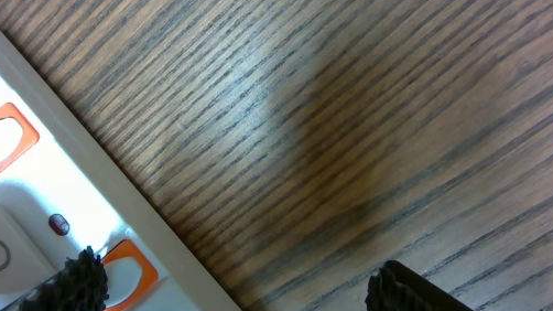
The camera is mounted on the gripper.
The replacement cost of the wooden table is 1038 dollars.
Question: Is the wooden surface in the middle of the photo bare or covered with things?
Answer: The wooden surface in the middle is bare, with only a shadow falling on it.

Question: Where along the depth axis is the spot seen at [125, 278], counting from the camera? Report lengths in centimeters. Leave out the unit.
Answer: 10.4

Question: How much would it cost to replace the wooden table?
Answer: It would cost 1038 dollars to replace the wooden table.

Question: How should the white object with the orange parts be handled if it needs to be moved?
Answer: Hold it by its solid outer edges and move it gently, keeping clear of the orange parts.

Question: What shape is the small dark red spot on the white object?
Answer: It is a small rounded oval.

